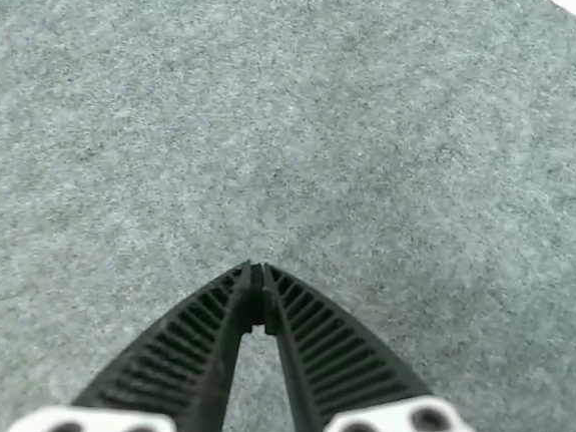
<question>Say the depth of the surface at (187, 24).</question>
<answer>22.6 cm</answer>
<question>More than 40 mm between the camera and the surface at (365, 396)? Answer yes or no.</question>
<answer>Yes</answer>
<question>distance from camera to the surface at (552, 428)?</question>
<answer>16.1 cm</answer>
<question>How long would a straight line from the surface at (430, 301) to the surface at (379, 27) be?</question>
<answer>13.3 cm</answer>
